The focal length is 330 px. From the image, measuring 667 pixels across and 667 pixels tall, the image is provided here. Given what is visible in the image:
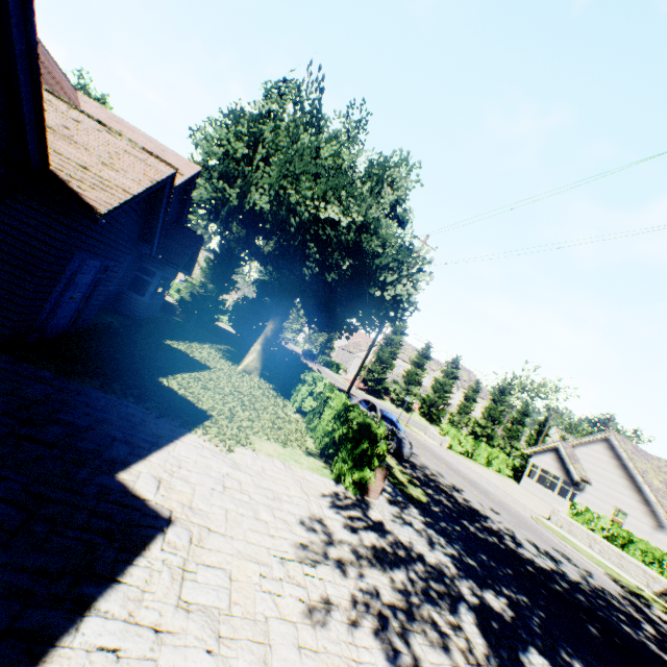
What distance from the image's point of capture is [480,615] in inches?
227

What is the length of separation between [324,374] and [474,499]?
30.1m

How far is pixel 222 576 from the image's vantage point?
12.6 feet

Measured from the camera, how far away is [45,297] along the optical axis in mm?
7301

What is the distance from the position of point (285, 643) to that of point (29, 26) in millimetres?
8488

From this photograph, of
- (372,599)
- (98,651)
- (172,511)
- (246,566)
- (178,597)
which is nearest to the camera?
(98,651)

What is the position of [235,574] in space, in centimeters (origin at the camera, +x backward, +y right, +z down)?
(-397, -117, 287)

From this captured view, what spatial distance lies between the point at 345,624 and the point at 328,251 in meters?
10.8

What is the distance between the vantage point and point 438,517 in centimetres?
974

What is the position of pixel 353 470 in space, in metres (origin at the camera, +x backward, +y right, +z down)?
(-8.22, 0.50, 3.38)

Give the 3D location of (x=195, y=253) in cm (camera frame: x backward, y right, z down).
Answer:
(-1920, -795, -459)

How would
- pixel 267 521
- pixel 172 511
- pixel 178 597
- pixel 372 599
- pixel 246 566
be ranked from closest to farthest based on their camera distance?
pixel 178 597 < pixel 246 566 < pixel 172 511 < pixel 372 599 < pixel 267 521

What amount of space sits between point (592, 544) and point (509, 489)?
7680 millimetres

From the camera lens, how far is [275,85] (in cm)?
1509

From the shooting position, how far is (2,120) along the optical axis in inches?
221

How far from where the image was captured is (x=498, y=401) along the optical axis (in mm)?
55281

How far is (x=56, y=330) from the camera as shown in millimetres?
8727

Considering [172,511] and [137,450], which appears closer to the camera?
[172,511]

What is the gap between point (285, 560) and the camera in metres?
4.66

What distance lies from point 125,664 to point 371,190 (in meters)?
16.6

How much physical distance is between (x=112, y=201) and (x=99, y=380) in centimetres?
381

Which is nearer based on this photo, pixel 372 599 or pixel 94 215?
pixel 372 599

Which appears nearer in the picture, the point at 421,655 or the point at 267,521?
the point at 421,655
